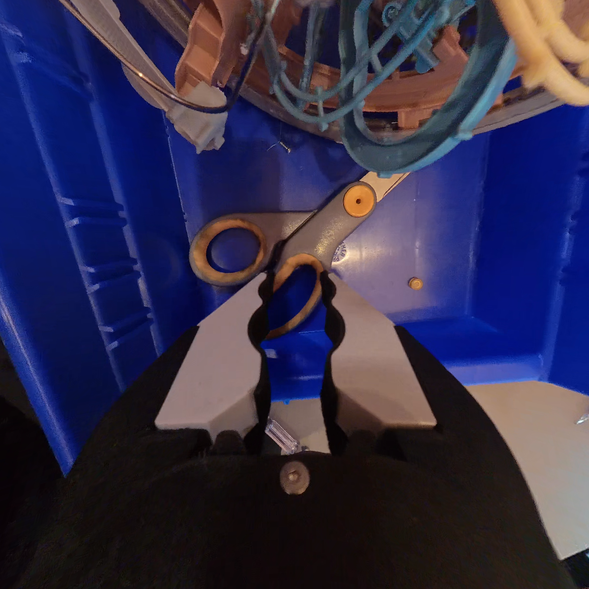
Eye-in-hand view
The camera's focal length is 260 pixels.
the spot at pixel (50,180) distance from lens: 82 millimeters
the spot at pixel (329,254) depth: 155 millimeters
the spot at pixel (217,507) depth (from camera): 45 millimeters
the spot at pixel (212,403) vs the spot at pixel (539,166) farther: The spot at pixel (539,166)
